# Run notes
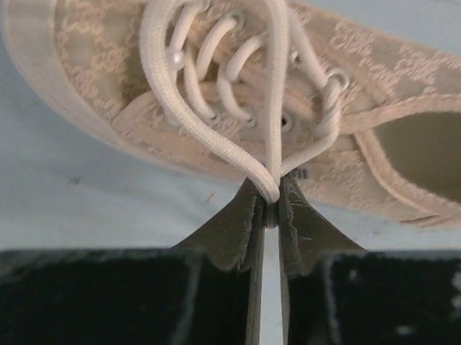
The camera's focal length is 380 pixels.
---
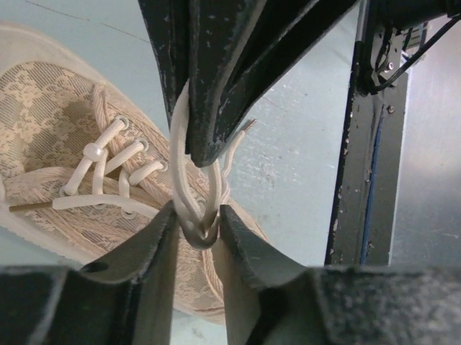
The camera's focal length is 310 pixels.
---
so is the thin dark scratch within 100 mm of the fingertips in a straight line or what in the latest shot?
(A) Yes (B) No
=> B
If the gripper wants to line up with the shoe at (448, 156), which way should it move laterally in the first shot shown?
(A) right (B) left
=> A
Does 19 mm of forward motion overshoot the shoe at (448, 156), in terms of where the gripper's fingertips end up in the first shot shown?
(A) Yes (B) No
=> A
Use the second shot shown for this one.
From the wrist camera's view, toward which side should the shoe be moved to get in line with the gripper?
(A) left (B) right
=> B
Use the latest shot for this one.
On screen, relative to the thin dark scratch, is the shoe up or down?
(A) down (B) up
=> A
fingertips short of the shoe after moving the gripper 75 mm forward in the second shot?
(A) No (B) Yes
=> A
